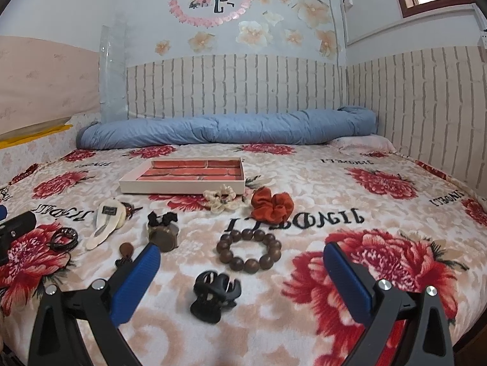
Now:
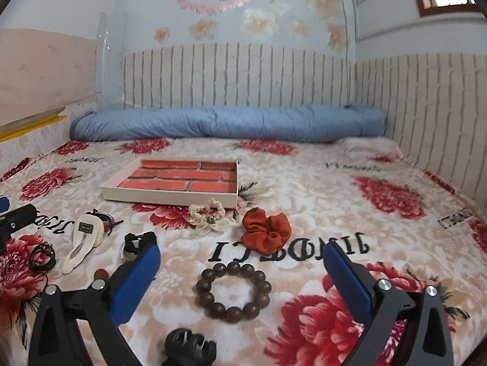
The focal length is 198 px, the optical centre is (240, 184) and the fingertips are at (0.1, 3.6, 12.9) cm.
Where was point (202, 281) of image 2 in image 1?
[221, 242]
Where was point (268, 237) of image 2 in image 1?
[274, 209]
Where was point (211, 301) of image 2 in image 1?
[230, 257]
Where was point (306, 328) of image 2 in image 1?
[316, 273]
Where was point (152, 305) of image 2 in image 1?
[178, 263]
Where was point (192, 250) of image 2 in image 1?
[209, 224]
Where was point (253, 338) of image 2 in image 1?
[270, 283]
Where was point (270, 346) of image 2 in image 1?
[286, 288]
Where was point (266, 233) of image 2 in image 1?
[273, 207]
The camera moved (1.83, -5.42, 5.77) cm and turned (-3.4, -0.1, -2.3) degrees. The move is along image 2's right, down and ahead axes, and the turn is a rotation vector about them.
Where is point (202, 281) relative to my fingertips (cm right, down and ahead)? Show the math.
Same point in image 1: (221, 242)
Lens distortion: too large to triangulate
Depth by eye ≈ 22.0 cm
Right of the camera ≈ -4.8 cm
Down from the camera ≈ 11.9 cm
From the fingertips = (right, down, depth) - fingertips = (-4.8, 11.9, 22.0) - (0.1, 3.6, 12.9) = (-4.9, 8.3, 9.1) cm
Is that point where the fingertips would close? no
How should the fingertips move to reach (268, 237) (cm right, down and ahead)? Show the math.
Same point in image 1: (274, 209)
Lens distortion: small
With the camera's turn undone = (274, 209) rotated by (3.4, 0.1, 2.3) degrees = (273, 198)
Disparity in y = 198 - 237 = -39 px
Pixels from centre = 198 - 184 = 14 px
Depth = (focal length × move down - pixels from centre × move ahead) / disparity = (198 × (-5.42) - 14 × 5.77) / (-39) = (-1073.16 - 80.78) / (-39) = -1153.94 / (-39) = 29.6 cm
Right of the camera ≈ 4.2 cm
Down from the camera ≈ 8.1 cm
From the fingertips = (right, down, depth) - fingertips = (4.2, 8.1, 29.6) - (0.1, 3.6, 12.9) = (4.1, 4.5, 16.7) cm
Is that point where the fingertips would close? no
